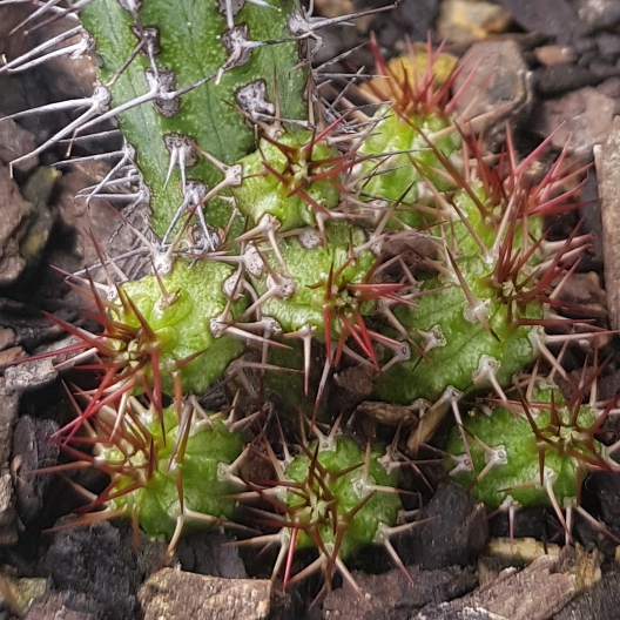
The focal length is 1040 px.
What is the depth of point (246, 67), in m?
0.145
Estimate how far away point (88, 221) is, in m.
0.195
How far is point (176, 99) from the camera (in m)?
0.144
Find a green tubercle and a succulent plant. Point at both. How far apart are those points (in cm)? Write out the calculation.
Green tubercle: at (528, 451), depth ~ 16.1 cm
Succulent plant: at (162, 465), depth ~ 15.4 cm
Gap across the image ~ 5.5 cm
Depth gap = 16.1 - 15.4 = 0.7 cm
Distance = sqrt(gap across the image**2 + depth gap**2) = sqrt(5.5**2 + 0.7**2) = 5.5 cm
